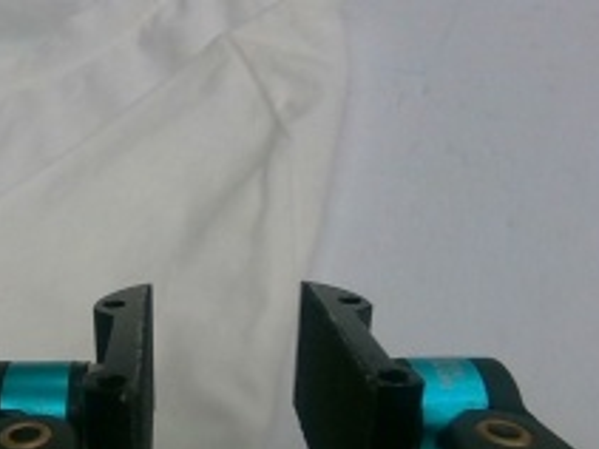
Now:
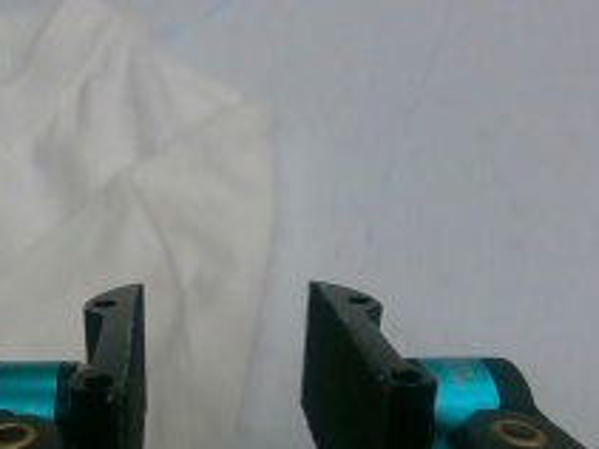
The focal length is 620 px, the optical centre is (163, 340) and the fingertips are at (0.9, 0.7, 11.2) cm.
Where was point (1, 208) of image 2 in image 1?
[110, 79]
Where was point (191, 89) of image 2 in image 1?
out of view
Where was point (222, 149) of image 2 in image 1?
[302, 19]
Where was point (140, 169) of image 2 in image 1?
[236, 30]
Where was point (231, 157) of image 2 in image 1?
[310, 25]
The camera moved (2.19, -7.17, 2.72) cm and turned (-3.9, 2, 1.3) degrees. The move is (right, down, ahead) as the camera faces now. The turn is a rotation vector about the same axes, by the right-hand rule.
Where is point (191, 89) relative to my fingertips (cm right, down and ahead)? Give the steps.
Same point in image 1: out of view, so can't triangulate
Depth ≈ 19.8 cm
Right of the camera = (x − centre x) × depth ÷ focal length = (191 − 163) × 19.8 ÷ 620 = 0.9 cm
Down from the camera = (y − centre y) × depth ÷ focal length = (89 − 340) × 19.8 ÷ 620 = -8.0 cm
From the fingertips = (right, down, depth) − fingertips = (0.9, -8.0, 19.8) − (0.9, 0.7, 11.2) = (0.0, -8.7, 8.6) cm
Between the fingers? no
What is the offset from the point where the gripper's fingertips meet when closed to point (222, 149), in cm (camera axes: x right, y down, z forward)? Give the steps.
Same point in image 1: (302, 19)
Lens distortion: small
Without the rotation = (302, 19) rotated by (3.9, -2, -1.3) degrees = (276, -37)
Disparity in y = -37 − 149 = -186 px
Pixels from centre = -37 − 340 = -377 px
Depth = (focal length × move down − pixels from centre × move ahead) ÷ disparity = (620 × (-7.17) − (-377) × 2.72) ÷ (-186) = (-4445.4 − (-1025.44)) ÷ (-186) = -3419.96 ÷ (-186) = 18.4 cm
Right of the camera = (x − centre x) × depth ÷ focal length = (222 − 163) × 18.4 ÷ 620 = 1.8 cm
Down from the camera = (y − centre y) × depth ÷ focal length = (149 − 340) × 18.4 ÷ 620 = -5.7 cm
From the fingertips = (right, down, depth) − fingertips = (1.8, -5.7, 18.4) − (0.9, 0.7, 11.2) = (0.9, -6.4, 7.2) cm
Between the fingers? no
